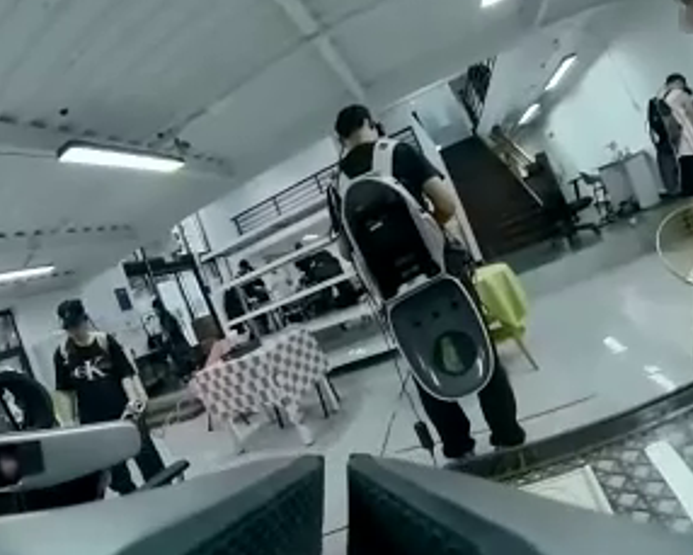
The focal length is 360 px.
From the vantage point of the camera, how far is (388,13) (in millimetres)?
2626

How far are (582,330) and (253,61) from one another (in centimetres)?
325.7

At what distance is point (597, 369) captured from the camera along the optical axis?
6.128ft

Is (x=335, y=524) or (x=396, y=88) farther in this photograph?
(x=396, y=88)

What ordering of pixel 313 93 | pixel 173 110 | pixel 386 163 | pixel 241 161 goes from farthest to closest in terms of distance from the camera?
1. pixel 241 161
2. pixel 313 93
3. pixel 173 110
4. pixel 386 163

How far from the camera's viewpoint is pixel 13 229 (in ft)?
9.909

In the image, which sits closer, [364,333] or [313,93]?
[313,93]

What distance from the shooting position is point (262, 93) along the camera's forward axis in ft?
10.298

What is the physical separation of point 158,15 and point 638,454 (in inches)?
107.69

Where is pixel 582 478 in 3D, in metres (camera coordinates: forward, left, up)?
(0.389, -0.305, -0.258)

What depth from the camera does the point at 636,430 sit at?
50.8cm

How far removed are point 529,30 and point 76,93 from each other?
4.145 meters

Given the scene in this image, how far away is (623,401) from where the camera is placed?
149.9 centimetres

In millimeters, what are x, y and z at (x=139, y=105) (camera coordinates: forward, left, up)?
(2463, 1616, 1352)

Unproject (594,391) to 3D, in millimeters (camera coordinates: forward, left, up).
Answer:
(1689, -1321, -604)

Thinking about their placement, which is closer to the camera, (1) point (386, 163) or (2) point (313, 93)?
(1) point (386, 163)

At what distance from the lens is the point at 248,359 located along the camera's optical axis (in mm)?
2525

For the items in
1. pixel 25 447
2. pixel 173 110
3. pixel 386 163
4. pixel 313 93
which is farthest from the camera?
pixel 313 93

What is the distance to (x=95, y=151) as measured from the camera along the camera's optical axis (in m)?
2.132

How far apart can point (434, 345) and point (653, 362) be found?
1.340 m

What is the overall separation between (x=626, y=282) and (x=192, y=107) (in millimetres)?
4135

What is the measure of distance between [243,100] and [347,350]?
286.1 cm

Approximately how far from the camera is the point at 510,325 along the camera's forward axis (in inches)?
83.53
